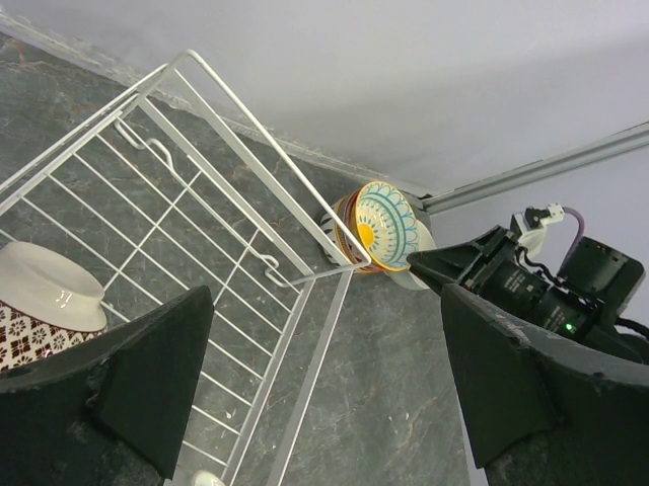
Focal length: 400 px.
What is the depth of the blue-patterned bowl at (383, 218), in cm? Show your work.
Actual span ≈ 12.2 cm
Edges: (366, 185), (407, 267)
Span in pixels = √((407 − 366)² + (267 − 185)²) = 92 px
Depth = focal length × actual span ÷ span in pixels = 400 × 12.2 ÷ 92 = 53.0 cm
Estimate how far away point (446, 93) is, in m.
0.48
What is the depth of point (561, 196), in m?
0.73
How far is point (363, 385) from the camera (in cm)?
56.1
